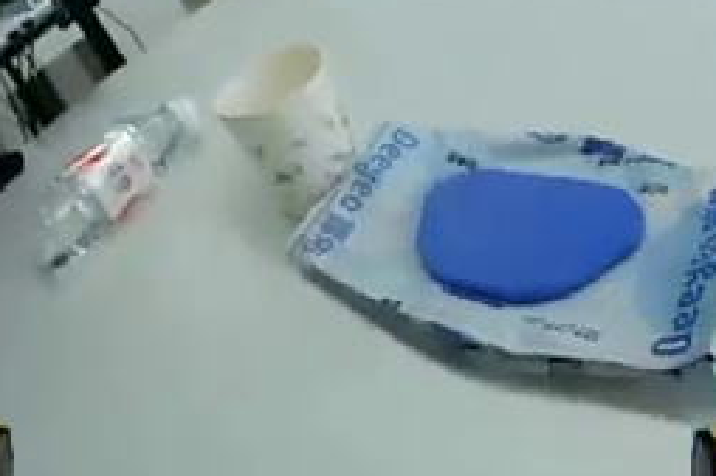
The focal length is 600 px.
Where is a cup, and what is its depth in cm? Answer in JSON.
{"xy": [280, 111], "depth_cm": 28.9}
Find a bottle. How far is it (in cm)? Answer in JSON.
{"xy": [122, 167], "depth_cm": 42.5}
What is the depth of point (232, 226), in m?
0.370
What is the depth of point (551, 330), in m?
0.202
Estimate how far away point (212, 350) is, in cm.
28.8
